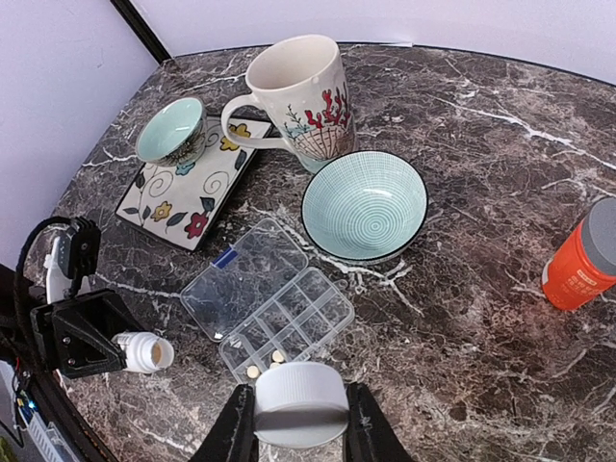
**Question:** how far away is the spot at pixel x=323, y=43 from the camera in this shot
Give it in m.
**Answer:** 0.290

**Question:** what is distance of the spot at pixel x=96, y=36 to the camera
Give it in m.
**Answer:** 0.605

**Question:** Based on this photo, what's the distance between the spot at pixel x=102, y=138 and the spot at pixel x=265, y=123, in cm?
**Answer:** 47.9

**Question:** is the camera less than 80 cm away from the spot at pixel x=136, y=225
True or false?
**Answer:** true

